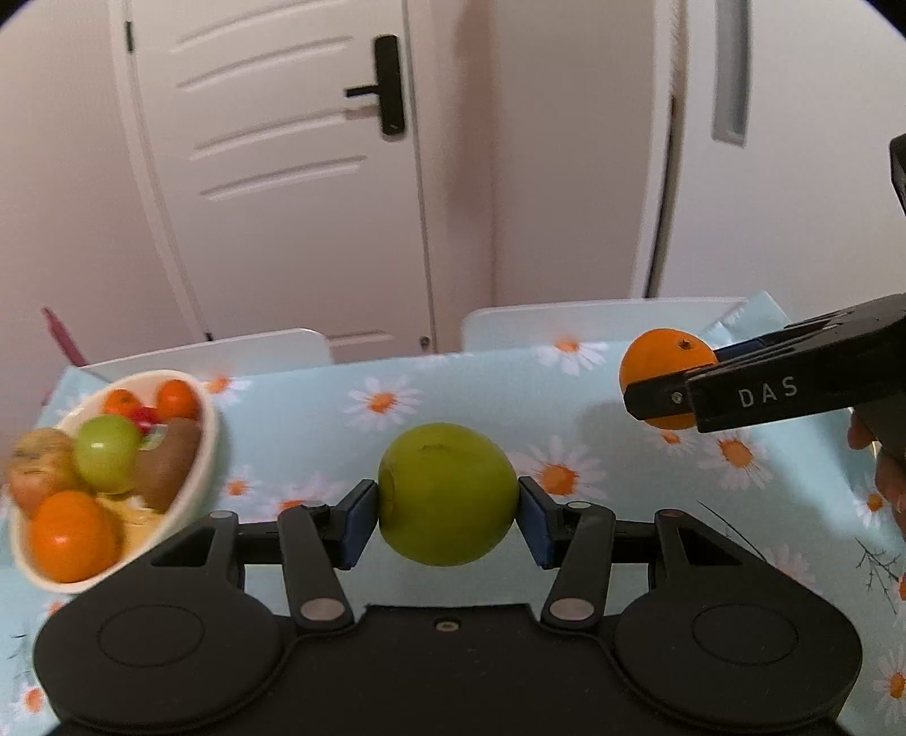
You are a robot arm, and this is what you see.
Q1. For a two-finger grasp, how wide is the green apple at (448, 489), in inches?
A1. 1.8 inches

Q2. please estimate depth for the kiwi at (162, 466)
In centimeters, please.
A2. 20.9 centimeters

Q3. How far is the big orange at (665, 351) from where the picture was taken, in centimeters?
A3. 18.6 centimeters

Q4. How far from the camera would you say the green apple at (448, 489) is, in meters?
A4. 0.126 meters

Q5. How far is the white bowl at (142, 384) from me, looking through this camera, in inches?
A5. 11.2 inches

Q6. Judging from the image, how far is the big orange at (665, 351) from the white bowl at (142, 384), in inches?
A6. 14.7 inches

